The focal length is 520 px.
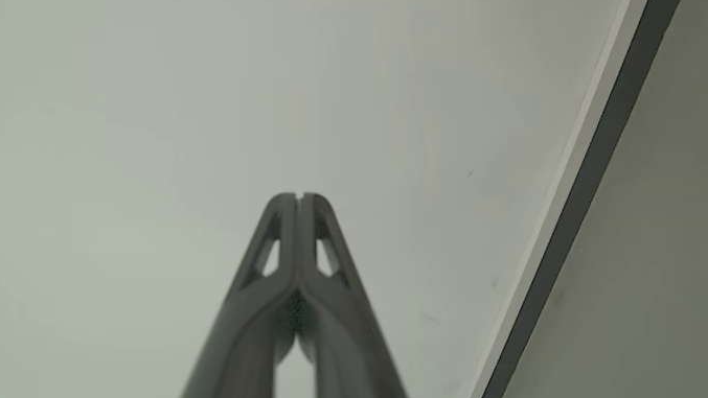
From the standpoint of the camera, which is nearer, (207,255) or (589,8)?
(589,8)

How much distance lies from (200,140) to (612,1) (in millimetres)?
537

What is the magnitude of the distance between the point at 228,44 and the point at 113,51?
136 millimetres

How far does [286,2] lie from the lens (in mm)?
571

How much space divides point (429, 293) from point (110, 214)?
50.1cm

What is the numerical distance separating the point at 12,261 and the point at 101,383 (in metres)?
0.283

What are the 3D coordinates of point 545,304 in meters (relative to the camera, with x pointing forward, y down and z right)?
(0.885, 0.175, 0.313)

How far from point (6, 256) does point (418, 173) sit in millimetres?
605

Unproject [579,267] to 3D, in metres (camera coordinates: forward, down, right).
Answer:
(0.810, 0.104, 0.339)

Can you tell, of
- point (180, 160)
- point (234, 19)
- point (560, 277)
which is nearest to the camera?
point (234, 19)

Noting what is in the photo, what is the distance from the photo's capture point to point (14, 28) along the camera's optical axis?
0.536 meters

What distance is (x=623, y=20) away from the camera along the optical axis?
0.634 metres

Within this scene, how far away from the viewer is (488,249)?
809 mm

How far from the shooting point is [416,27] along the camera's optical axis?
60.9cm

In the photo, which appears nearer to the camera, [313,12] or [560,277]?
[313,12]

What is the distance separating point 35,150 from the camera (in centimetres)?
61.8

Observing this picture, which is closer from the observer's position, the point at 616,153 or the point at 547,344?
the point at 616,153

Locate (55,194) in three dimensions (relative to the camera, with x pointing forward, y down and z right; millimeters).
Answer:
(656, -5, -407)

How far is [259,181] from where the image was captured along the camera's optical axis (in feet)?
2.259

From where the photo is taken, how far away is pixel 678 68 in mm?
645

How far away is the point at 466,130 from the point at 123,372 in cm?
68.7

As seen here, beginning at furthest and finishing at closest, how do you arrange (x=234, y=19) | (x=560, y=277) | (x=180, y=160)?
(x=560, y=277) > (x=180, y=160) > (x=234, y=19)

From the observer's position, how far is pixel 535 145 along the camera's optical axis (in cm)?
72.2
